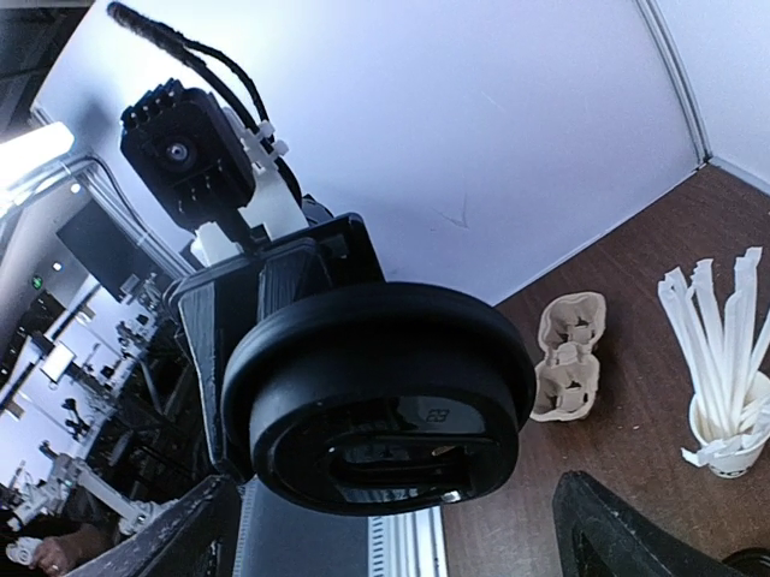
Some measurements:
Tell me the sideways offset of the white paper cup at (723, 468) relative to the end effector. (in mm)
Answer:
Probably 325mm to the right.
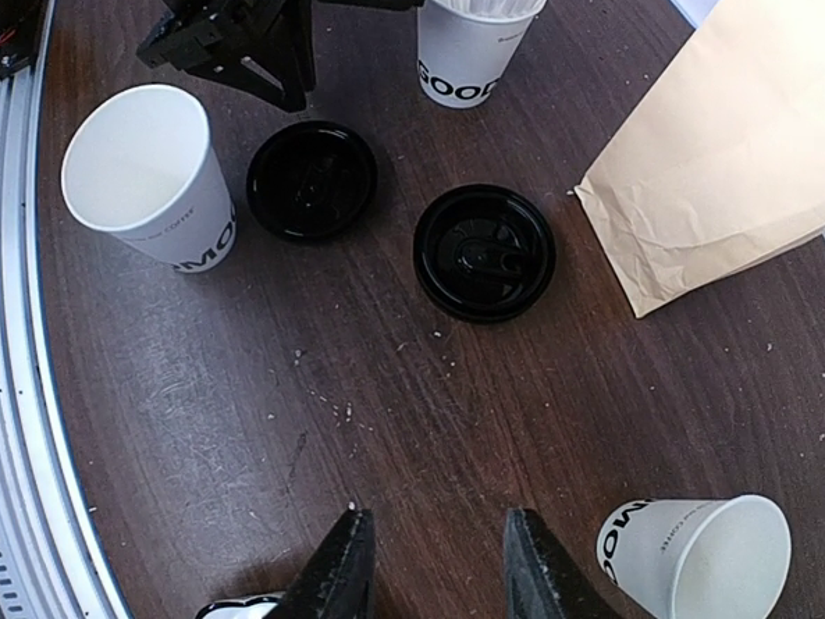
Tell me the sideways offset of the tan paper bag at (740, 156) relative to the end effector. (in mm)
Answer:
Probably 148mm to the right.
